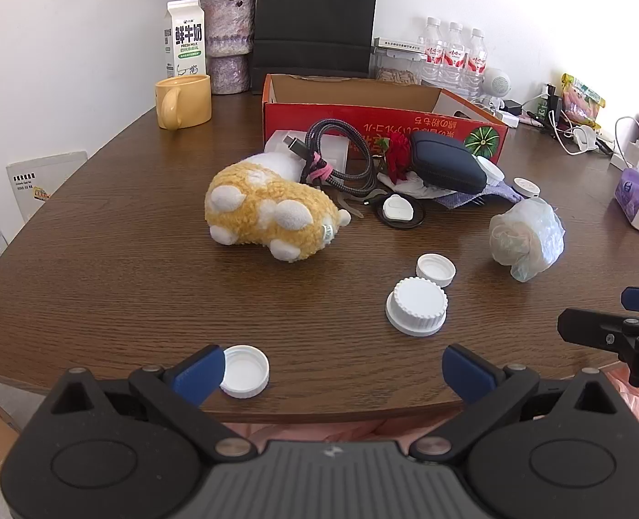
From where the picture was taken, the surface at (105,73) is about 70.5cm away.
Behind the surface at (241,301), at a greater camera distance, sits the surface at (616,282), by 3.7cm.
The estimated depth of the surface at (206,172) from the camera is 36.9cm.
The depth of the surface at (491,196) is 36.7cm.
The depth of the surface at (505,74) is 70.4cm.
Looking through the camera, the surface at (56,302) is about 20.4cm away.
